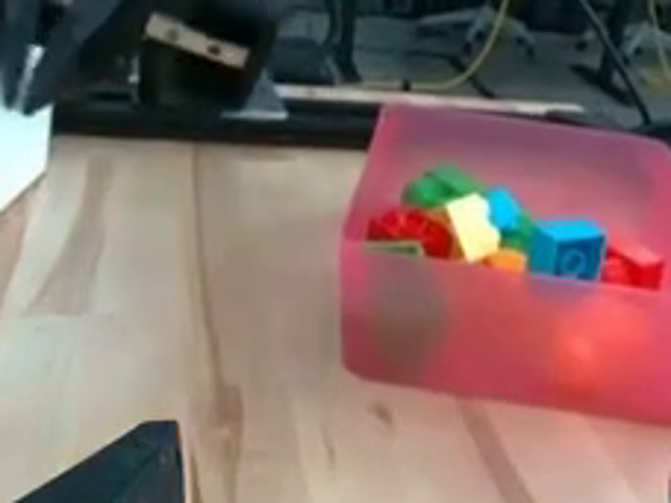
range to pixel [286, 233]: 59.5 cm
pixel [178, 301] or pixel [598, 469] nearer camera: pixel [598, 469]
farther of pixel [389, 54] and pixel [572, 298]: pixel [389, 54]
